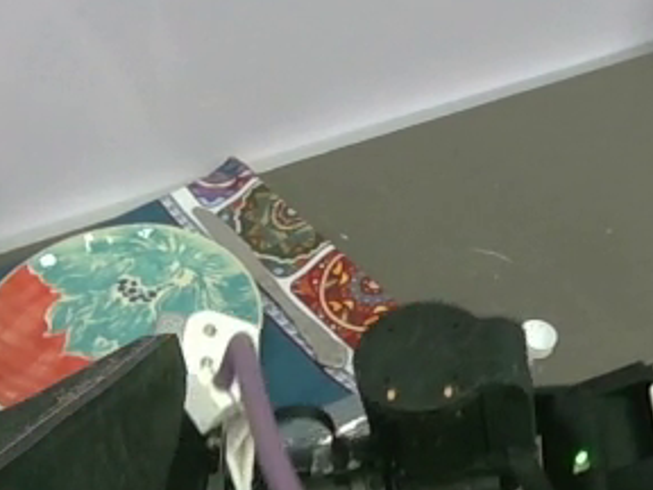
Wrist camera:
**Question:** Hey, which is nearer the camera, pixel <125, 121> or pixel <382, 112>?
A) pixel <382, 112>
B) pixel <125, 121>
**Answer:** B

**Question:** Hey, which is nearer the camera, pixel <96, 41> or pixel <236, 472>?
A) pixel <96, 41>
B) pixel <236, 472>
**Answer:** B

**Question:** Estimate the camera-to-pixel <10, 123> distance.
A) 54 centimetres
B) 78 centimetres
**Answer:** B

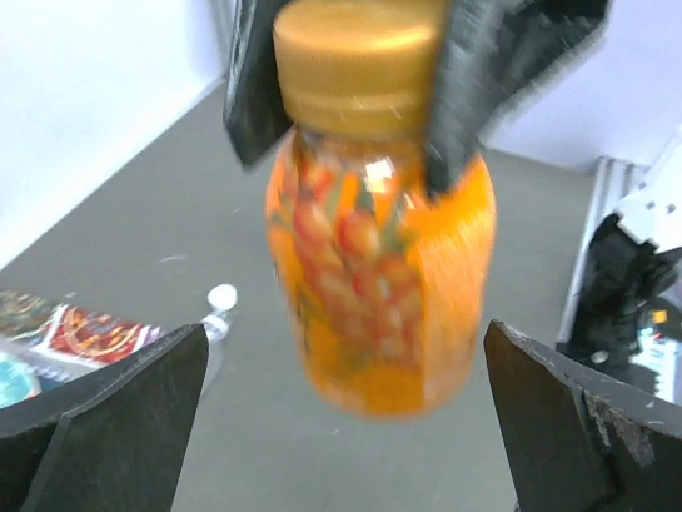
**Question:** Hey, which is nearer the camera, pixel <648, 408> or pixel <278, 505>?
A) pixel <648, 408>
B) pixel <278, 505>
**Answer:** A

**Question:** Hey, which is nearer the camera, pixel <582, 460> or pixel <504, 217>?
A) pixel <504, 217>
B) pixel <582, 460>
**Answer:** B

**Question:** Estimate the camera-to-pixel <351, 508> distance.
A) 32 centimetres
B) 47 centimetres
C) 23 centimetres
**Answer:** B

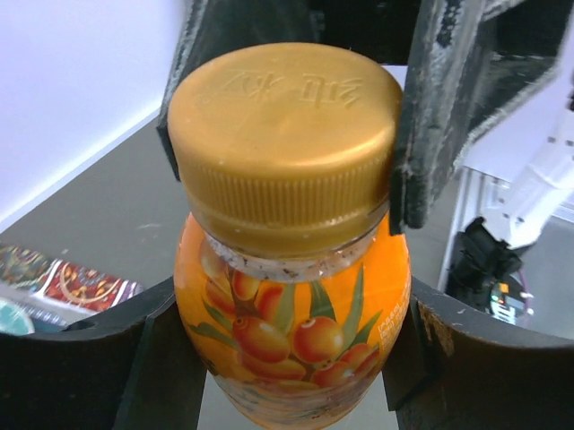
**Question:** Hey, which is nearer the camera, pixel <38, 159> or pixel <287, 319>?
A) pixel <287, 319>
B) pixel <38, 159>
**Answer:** A

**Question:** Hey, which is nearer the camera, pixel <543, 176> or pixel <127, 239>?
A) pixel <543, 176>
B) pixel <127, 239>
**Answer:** A

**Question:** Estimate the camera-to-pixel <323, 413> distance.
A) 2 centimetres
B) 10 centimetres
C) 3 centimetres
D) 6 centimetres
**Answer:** B

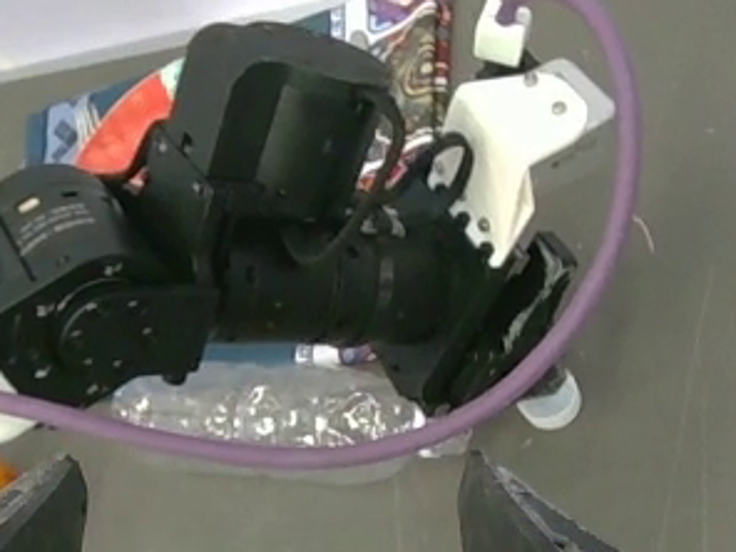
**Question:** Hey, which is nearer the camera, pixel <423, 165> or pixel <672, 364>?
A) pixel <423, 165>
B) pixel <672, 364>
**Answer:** A

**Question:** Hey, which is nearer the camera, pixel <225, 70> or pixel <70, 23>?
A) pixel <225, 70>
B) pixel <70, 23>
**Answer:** A

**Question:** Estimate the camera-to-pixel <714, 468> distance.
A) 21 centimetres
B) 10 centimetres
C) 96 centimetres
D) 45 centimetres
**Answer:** D

